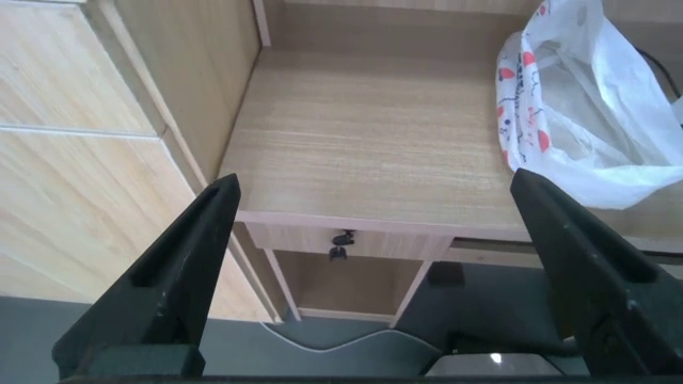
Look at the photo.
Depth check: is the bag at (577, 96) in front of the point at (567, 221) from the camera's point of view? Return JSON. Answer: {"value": false}
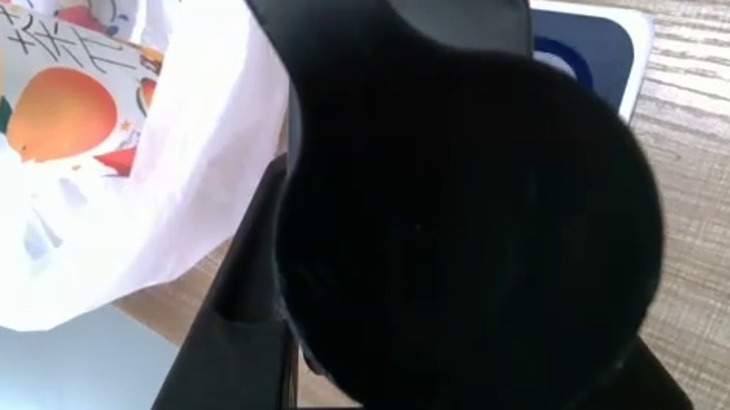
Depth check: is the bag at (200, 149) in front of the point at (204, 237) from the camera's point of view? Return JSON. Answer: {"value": true}
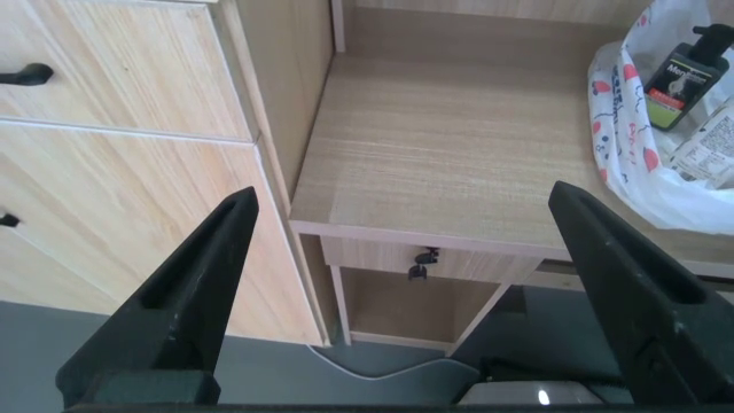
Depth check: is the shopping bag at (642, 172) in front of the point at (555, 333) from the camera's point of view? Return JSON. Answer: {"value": true}
